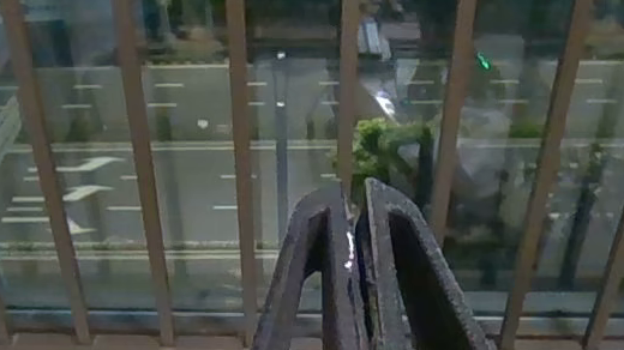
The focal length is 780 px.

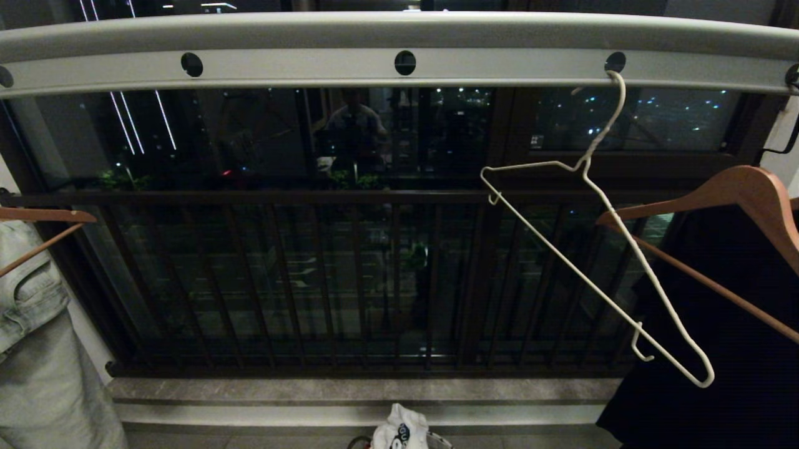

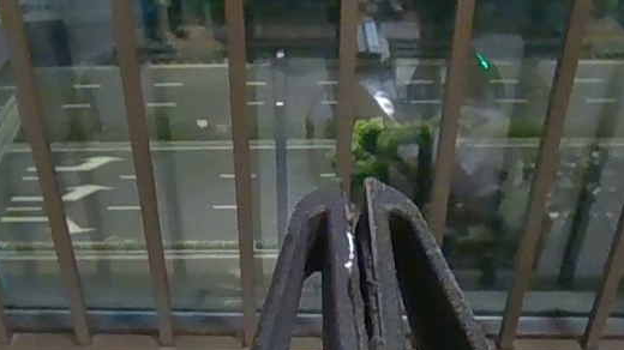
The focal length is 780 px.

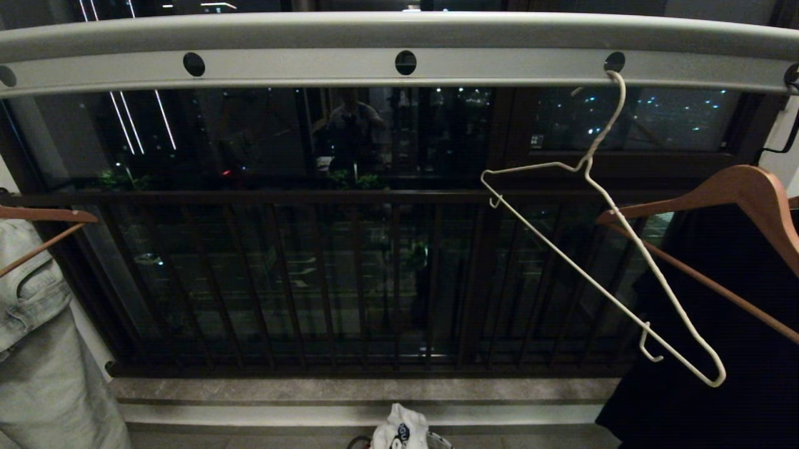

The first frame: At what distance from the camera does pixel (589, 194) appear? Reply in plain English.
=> It's roughly 105.4 centimeters from the lens.
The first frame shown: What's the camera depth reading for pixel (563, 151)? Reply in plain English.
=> Around 101.3 centimeters.
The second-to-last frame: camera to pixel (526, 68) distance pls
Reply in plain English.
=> I'd say 94.1 centimeters.
